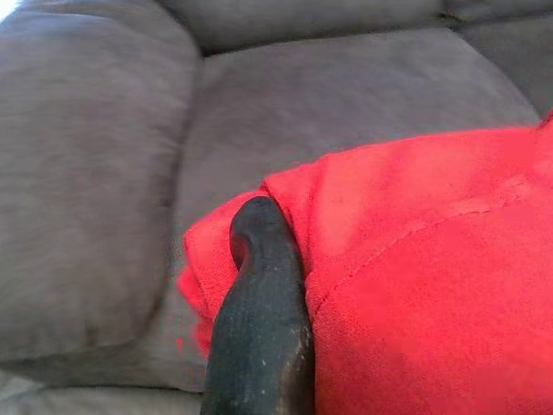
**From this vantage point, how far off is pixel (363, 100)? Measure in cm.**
47.3 centimeters

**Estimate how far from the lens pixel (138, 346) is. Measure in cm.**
34.7 centimeters

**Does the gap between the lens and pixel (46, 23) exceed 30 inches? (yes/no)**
No

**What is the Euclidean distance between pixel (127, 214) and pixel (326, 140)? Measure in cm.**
23.3 centimeters

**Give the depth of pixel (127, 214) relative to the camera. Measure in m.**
0.327 meters

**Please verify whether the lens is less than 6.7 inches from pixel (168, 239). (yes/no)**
No

